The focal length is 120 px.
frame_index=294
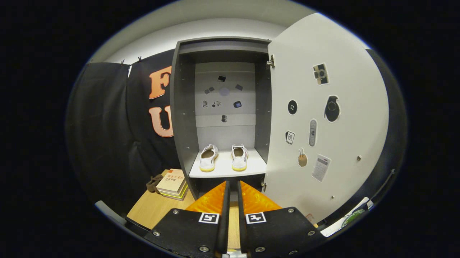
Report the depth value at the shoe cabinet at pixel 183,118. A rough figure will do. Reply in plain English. It's about 415 mm away.
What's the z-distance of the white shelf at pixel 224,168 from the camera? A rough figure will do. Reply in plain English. It's 482 mm away.
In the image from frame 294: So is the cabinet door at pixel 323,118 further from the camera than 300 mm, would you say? No
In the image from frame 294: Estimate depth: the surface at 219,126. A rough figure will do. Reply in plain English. Maybe 669 mm.
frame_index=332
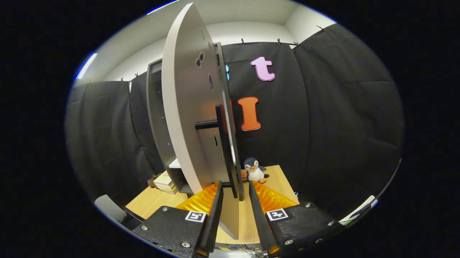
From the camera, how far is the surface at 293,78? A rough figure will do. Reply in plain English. 725 mm or so.
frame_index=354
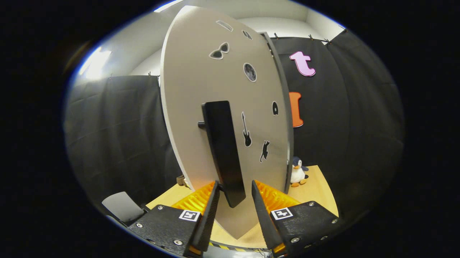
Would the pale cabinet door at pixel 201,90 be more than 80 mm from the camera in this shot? Yes
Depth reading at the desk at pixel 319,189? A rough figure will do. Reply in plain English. It's about 448 mm away.
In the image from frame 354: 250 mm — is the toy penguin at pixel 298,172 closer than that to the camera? No
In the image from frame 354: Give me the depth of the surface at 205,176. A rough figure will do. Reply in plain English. Roughly 130 mm from the viewpoint.
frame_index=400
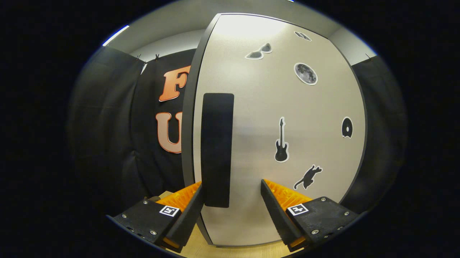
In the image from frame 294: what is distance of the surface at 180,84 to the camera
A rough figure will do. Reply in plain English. Maybe 346 mm.
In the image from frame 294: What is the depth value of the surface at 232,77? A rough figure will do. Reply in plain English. Roughly 605 mm from the viewpoint.
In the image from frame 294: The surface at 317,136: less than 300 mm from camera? Yes
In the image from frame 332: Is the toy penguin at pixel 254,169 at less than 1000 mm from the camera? Yes
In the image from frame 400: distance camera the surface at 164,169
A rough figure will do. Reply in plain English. It's about 696 mm away.
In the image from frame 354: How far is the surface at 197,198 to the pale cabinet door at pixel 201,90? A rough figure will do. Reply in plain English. Roughly 134 mm in a straight line.
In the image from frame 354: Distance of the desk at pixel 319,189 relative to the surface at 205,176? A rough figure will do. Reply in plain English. It's about 681 mm.
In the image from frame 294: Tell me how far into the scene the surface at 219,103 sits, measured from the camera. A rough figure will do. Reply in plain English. 639 mm or so.
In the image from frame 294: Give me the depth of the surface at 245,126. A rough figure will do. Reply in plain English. Looks like 683 mm.
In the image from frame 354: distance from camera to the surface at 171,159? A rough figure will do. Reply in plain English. 1084 mm, roughly.
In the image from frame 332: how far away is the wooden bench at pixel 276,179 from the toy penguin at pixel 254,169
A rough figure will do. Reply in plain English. My estimate is 180 mm.
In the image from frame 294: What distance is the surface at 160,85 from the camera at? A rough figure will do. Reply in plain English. About 710 mm.
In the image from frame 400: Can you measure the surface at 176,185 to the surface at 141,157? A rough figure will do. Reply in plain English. It's about 362 mm.
